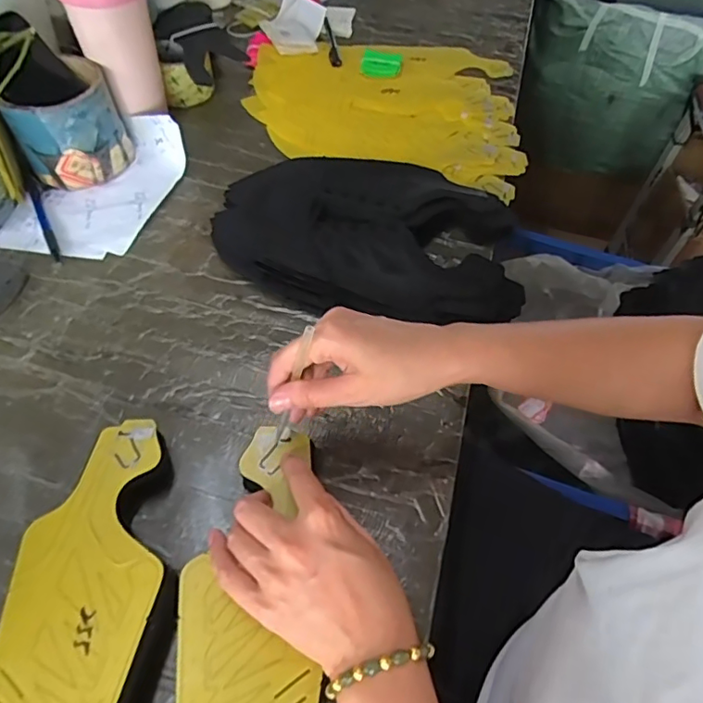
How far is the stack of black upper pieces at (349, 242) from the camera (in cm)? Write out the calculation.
Endpoints: (215, 214), (504, 238)
True span ~ 31.1 cm
Apparent span = sqrt((504 - 215)**2 + (238 - 214)**2) = 290 px
Focal length ~ 540 px
Distance = focal length * true span / apparent span = 540 * 31.1 / 290 = 57.9 cm
